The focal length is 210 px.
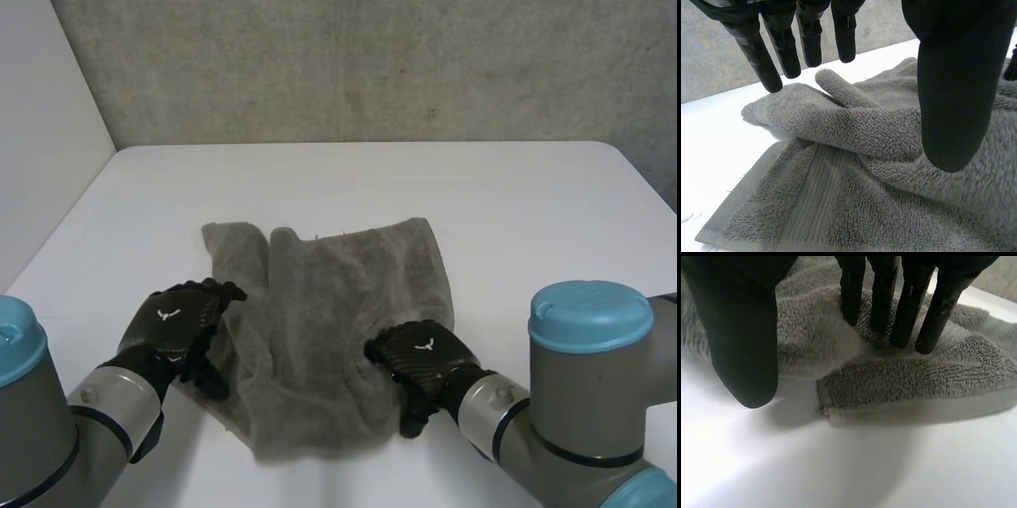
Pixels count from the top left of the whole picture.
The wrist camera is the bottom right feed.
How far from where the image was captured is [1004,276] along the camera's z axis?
57.5 centimetres

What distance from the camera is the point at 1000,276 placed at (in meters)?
0.58

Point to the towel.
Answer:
[917,382]

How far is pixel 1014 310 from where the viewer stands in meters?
0.50

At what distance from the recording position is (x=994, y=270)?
58.6 centimetres
